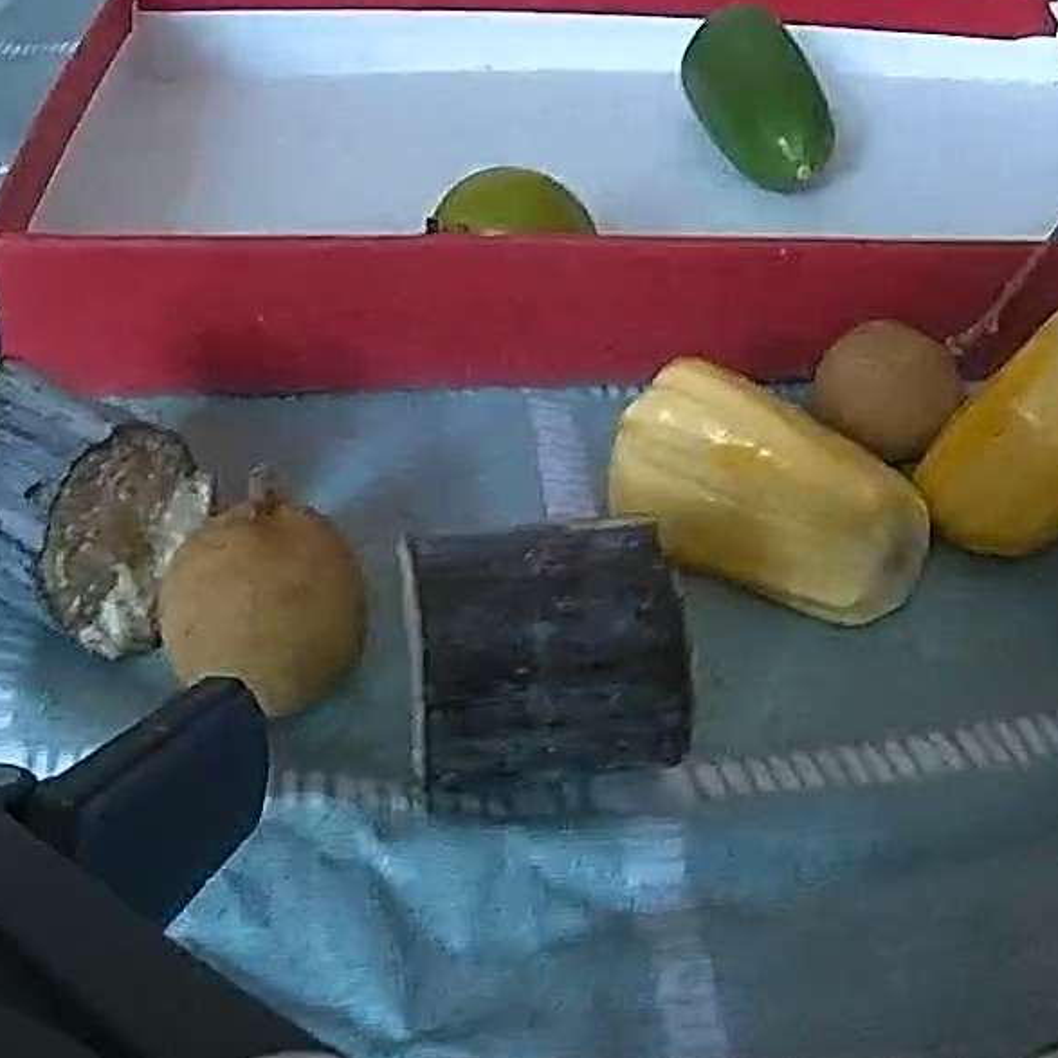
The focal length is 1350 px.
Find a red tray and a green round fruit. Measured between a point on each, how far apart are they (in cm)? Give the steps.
Red tray: at (529, 321), depth ≈ 24.5 cm
Green round fruit: at (510, 204), depth ≈ 25.1 cm
Difference in the image plane ≈ 2.3 cm
Depth difference = 25.1 - 24.5 = 0.6 cm
Total distance = √(difference in the image plane² + depth difference²) = √(2.3² + 0.6²) = 2.4 cm
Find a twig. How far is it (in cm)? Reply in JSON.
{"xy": [1035, 258], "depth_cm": 25.9}
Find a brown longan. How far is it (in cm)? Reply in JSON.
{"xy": [260, 595], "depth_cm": 16.7}
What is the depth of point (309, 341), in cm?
23.7
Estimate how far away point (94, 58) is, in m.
0.315
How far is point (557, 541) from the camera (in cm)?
16.8
